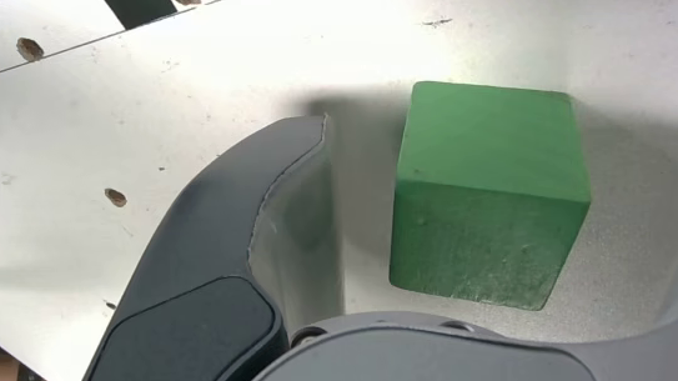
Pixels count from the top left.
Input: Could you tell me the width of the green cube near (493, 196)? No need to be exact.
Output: About 4 centimetres.
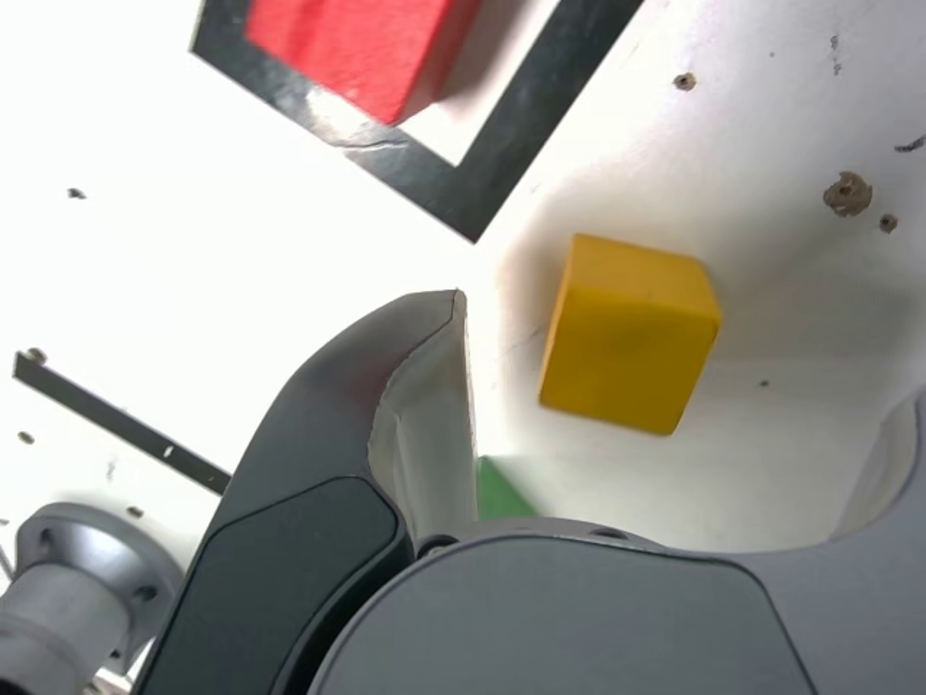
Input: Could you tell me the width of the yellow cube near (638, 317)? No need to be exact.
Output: About 4 centimetres.
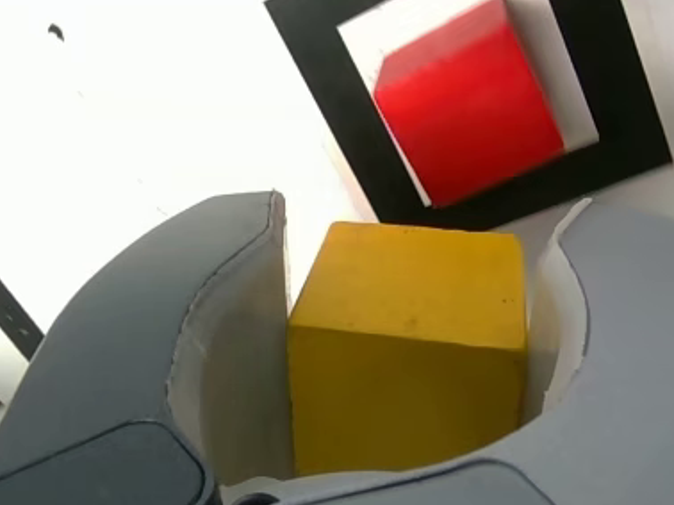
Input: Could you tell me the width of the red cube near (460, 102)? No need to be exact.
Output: About 4 centimetres.
